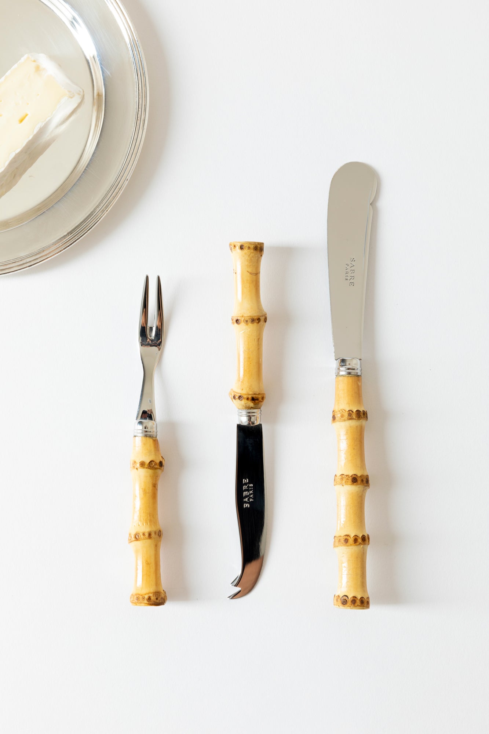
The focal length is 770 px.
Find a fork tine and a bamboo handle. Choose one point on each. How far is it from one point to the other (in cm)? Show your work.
Fork tine: pixel (159, 314), depth ≈ 36.1 cm
Bamboo handle: pixel (349, 494), depth ≈ 34.6 cm
Difference in the image plane ≈ 12.0 cm
Depth difference = 36.1 - 34.6 = 1.5 cm
Total distance = sqrt(difference in the image plane^2 + depth difference^2) = sqrt(12.0^2 + 1.5^2) = 12.1 cm
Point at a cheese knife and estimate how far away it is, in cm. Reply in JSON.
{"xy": [349, 372], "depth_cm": 35.5}
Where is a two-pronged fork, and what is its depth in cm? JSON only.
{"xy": [146, 463], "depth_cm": 34.5}
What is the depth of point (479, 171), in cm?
37.9
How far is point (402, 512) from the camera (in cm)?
36.3
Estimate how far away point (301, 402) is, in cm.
36.6
